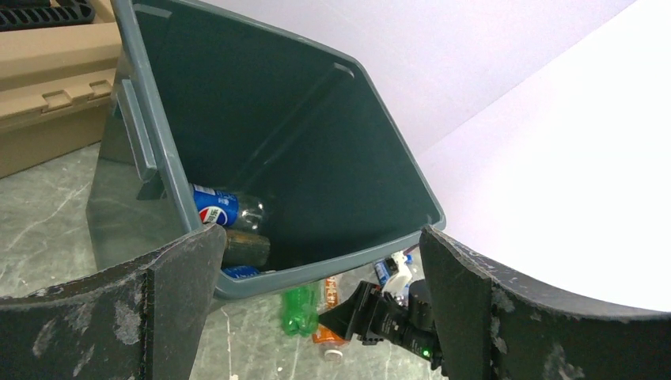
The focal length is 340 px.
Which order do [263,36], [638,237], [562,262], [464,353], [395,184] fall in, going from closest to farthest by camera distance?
[464,353]
[263,36]
[395,184]
[638,237]
[562,262]

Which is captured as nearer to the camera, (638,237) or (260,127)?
(260,127)

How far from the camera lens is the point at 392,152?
45.4cm

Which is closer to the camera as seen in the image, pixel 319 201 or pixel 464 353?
pixel 464 353

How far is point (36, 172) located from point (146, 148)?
376mm

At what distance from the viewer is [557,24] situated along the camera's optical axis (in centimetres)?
78.3

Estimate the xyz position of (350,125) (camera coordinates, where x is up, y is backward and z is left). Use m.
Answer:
(0.096, -0.491, -0.023)

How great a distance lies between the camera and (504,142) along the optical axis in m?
0.926

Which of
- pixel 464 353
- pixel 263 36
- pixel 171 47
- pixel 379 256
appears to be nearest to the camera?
pixel 464 353

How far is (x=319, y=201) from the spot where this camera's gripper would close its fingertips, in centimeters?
38.4

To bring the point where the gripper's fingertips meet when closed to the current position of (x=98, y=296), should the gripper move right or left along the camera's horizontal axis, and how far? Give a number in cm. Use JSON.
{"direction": "left", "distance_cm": 4.4}

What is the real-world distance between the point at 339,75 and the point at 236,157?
0.216 m

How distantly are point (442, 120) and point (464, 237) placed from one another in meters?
0.344

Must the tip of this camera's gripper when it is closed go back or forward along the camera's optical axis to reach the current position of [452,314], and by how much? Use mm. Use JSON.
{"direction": "back", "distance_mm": 40}

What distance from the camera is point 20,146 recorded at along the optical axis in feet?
1.318

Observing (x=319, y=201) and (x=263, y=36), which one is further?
(x=319, y=201)

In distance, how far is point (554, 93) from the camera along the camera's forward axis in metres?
0.854

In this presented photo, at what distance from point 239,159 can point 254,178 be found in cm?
5.6

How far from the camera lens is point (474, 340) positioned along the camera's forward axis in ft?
0.302

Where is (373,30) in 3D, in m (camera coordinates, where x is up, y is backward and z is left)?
(0.342, -0.719, -0.083)

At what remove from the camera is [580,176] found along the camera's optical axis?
0.775 metres

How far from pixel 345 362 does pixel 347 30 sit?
0.658 meters

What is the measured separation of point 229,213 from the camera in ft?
1.793

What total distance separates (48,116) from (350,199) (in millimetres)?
365

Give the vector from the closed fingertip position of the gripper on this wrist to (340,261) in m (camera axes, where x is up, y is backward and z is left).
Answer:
(-0.036, -0.114, -0.011)

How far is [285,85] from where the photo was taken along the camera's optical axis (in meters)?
0.456

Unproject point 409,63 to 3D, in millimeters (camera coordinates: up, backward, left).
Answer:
(304, -807, -177)
